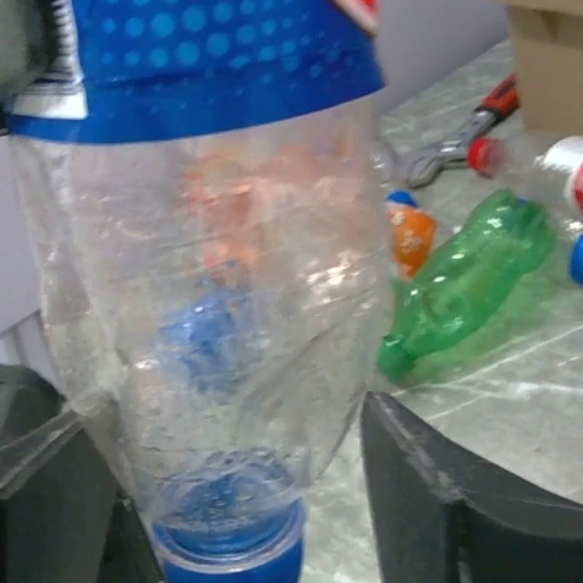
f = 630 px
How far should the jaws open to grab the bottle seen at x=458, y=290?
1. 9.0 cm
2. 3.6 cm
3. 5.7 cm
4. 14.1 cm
3
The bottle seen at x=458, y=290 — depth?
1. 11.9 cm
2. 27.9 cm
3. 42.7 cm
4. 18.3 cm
3
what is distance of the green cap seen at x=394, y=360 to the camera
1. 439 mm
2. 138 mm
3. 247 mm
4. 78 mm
1
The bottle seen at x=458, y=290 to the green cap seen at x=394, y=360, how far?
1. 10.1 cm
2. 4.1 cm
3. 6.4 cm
3
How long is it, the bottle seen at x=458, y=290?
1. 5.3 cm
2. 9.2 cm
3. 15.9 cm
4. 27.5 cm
3
